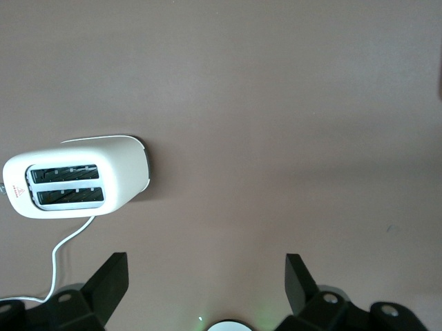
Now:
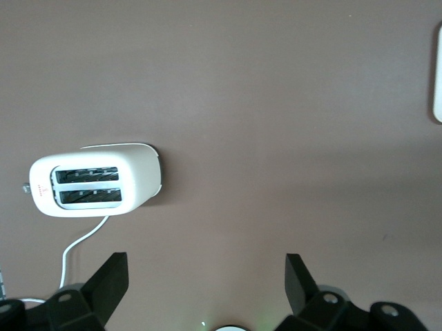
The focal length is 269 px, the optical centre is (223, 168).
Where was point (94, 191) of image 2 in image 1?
[76, 189]
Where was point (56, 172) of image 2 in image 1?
[32, 171]
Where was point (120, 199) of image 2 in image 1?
[102, 199]
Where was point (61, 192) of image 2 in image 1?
[38, 193]
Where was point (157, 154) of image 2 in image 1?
[144, 147]
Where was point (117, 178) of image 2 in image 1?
[97, 176]
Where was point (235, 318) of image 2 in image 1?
[233, 312]
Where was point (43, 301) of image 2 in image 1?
[39, 299]
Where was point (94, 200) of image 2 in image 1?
[75, 199]
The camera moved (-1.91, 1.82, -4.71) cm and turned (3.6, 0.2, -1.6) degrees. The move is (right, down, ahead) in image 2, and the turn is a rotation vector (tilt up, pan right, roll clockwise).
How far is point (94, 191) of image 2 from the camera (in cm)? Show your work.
Same point in image 1: (76, 189)
Lens distortion: small
Without the rotation = (76, 189) rotated by (-3.6, -0.2, 1.6) degrees = (73, 202)
Disparity in x = 73 − 94 = -21 px
Pixels from centre = 73 − 223 = -150 px
Depth = (focal length × move right − pixels from centre × move ahead) / disparity = (269 × (-1.91) − (-150) × (-4.71)) / (-21) = (-513.79 − 706.5) / (-21) = -1220.29 / (-21) = 58.1 cm
